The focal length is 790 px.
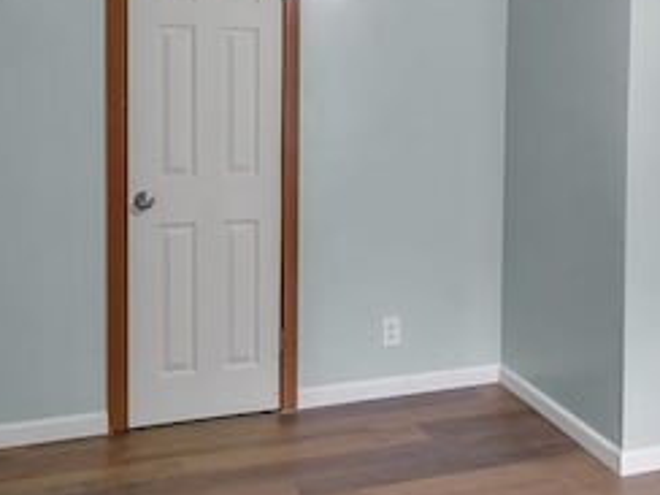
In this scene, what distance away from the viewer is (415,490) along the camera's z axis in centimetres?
279

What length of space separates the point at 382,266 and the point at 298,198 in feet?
1.59

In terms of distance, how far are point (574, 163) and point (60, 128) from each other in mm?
1955

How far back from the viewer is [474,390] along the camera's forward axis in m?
3.64

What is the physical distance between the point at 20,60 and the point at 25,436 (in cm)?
140

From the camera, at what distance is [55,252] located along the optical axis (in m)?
3.15

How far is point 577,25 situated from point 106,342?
219 cm

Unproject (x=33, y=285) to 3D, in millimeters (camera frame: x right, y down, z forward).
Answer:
(-1075, 118, 3158)

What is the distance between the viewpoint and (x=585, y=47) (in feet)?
9.42

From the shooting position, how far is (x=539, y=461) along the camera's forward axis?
2960mm

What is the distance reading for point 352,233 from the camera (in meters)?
3.44

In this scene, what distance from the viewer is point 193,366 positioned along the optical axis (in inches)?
133

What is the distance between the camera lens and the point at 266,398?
3.47 metres

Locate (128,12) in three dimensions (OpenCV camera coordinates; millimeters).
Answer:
(-752, -905, 3046)

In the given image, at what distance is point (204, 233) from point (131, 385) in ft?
2.11

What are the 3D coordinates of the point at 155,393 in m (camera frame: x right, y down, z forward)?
(-0.66, 0.55, 3.35)

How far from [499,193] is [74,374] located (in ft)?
6.26

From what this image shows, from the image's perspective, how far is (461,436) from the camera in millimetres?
3189

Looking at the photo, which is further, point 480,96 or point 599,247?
point 480,96

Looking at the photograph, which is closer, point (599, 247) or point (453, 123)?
point (599, 247)
